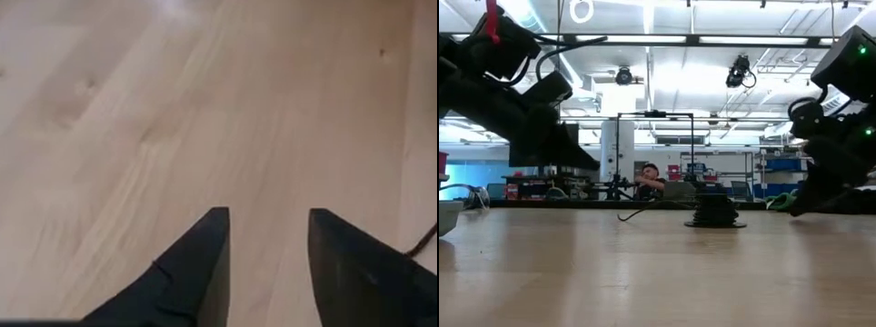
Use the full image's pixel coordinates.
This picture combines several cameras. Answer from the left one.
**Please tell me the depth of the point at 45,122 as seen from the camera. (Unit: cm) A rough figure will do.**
roughly 26cm

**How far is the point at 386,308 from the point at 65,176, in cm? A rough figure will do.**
roughly 19cm

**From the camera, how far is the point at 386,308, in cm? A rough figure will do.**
roughly 6cm

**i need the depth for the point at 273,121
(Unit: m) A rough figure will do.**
roughly 0.23m

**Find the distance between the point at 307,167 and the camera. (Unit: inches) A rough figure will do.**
roughly 8in

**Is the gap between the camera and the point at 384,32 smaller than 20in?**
yes

